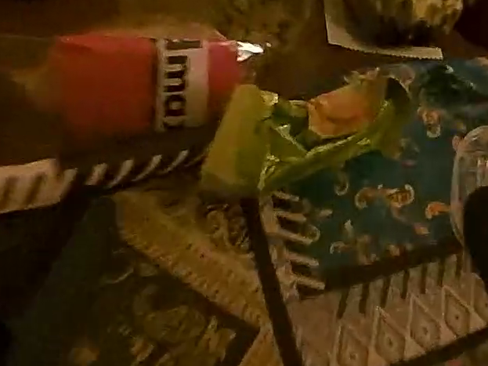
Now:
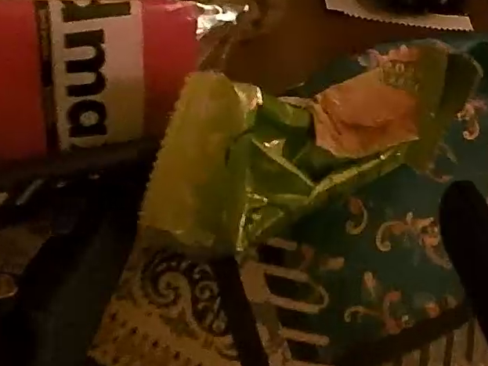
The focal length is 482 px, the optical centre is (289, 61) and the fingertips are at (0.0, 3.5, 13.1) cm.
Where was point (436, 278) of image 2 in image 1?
[397, 229]
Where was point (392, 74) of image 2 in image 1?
[361, 87]
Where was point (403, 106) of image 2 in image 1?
[364, 107]
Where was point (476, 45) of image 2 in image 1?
[433, 67]
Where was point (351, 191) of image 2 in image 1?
[339, 166]
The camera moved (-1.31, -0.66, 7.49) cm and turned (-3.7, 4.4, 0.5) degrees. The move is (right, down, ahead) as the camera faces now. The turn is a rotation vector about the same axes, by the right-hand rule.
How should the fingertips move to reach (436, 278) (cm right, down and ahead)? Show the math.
Same point in image 1: (397, 229)
Lens distortion: too large to triangulate
Depth by eye ≈ 13.7 cm
Right of the camera ≈ 4.7 cm
Down from the camera ≈ 6.9 cm
Offset = (right, down, depth) − fingertips = (4.7, 6.9, 13.7) − (0.0, 3.5, 13.1) = (4.7, 3.4, 0.6) cm
Between the fingers? no
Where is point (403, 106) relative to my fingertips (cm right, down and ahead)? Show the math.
Same point in image 1: (364, 107)
Lens distortion: small
With the camera's turn undone = (364, 107) rotated by (3.7, -4.4, -0.5) degrees = (326, 75)
Disparity in x = 326 − 403 = -77 px
Pixels from centre = 326 − 289 = 37 px
Depth = (focal length × move right − pixels from centre × move ahead) ÷ disparity = (482 × (-1.31) − 37 × 7.49) ÷ (-77) = (-631.42 − 277.13) ÷ (-77) = -908.55 ÷ (-77) = 11.8 cm
Right of the camera = (x − centre x) × depth ÷ focal length = (403 − 289) × 11.8 ÷ 482 = 2.8 cm
Down from the camera = (y − centre y) × depth ÷ focal length = (106 − 61) × 11.8 ÷ 482 = 1.1 cm
Offset = (right, down, depth) − fingertips = (2.8, 1.1, 11.8) − (0.0, 3.5, 13.1) = (2.8, -2.4, -1.3) cm
Between the fingers? no
